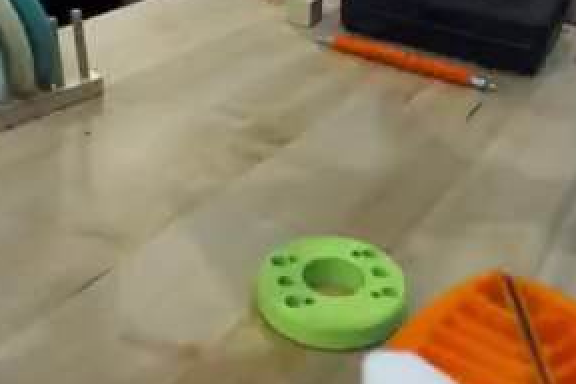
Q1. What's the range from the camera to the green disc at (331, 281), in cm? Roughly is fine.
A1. Approx. 45 centimetres.

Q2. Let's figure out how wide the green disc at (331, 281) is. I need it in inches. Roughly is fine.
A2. Approx. 3 inches.

